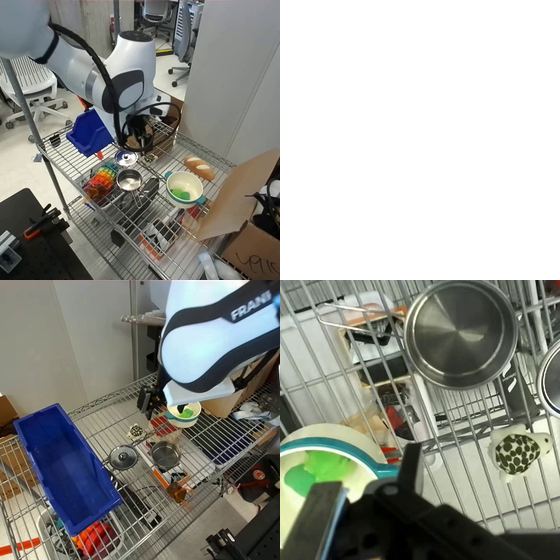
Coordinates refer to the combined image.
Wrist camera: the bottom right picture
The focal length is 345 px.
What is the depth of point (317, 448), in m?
0.289
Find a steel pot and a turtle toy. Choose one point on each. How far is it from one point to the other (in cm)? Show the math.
Steel pot: pixel (460, 332), depth ≈ 31.9 cm
Turtle toy: pixel (517, 454), depth ≈ 35.9 cm
Gap across the image ≈ 13.1 cm
Depth gap = 35.9 - 31.9 = 4.0 cm
Straight-line distance = √(gap across the image² + depth gap²) = √(13.1² + 4.0²) = 13.7 cm
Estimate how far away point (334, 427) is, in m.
0.329
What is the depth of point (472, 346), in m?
0.325
